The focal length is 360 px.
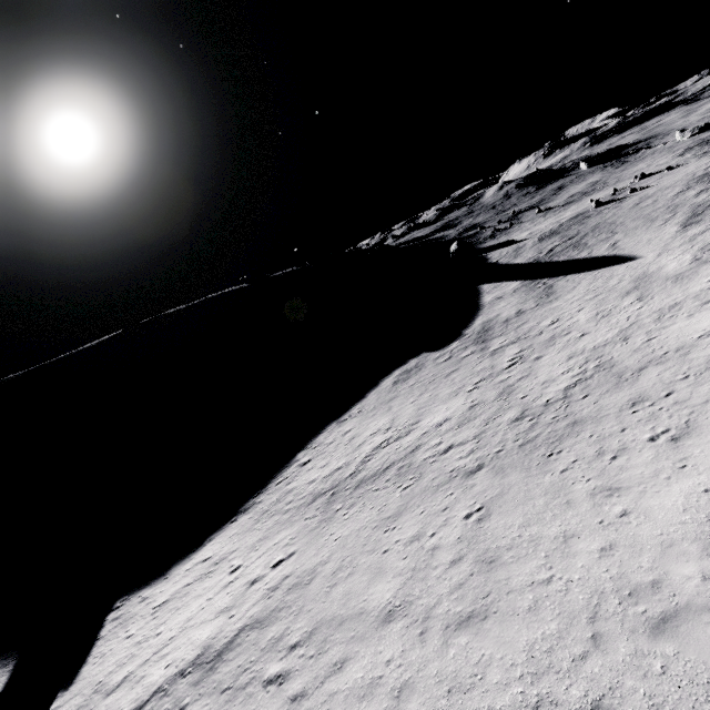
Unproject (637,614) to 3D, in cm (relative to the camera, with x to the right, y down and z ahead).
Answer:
(597, 548, 750)

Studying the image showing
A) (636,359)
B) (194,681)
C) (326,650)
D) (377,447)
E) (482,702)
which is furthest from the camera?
(377,447)

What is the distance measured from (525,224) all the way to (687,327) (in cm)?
6998

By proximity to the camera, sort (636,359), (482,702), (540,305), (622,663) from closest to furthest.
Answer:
1. (622,663)
2. (482,702)
3. (636,359)
4. (540,305)

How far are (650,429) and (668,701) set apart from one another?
27.3 feet

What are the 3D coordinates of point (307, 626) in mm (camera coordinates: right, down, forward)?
(-1590, 9145, 11969)

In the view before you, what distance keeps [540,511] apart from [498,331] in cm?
2250

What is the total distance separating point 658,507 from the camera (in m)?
9.42

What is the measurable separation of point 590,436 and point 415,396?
45.5ft

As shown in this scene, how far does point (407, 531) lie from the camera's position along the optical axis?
1364 centimetres

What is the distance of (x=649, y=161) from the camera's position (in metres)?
77.9

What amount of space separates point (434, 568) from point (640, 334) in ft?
54.5

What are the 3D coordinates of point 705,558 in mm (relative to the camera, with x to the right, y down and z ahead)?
(7699, 4478, 7809)

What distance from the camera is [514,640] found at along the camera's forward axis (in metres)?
8.20

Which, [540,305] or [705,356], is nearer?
[705,356]

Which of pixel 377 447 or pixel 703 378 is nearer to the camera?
pixel 703 378

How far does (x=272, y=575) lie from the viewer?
1612cm

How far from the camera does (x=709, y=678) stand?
20.2ft

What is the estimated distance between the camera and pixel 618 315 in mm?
22391

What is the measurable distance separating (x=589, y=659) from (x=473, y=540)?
4.44 metres

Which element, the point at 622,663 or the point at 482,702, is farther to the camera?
the point at 482,702

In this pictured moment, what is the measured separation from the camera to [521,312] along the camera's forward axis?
33000 millimetres

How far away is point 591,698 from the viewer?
6.65 metres
